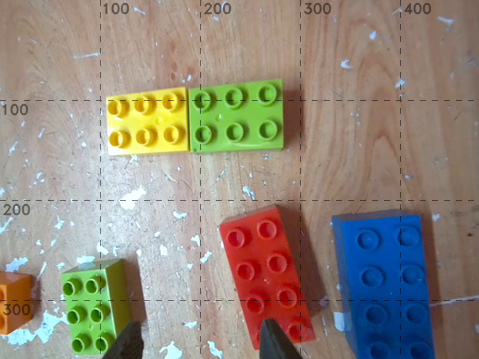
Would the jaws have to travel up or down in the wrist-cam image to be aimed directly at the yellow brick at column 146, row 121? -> up
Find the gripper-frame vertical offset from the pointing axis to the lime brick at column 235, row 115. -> up: 2.4 inches
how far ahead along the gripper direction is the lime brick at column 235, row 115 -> roughly 2.8 inches
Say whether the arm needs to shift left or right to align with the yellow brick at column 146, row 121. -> left
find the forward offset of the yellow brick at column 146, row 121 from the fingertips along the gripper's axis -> roughly 3.2 inches
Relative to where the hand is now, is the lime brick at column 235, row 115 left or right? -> right
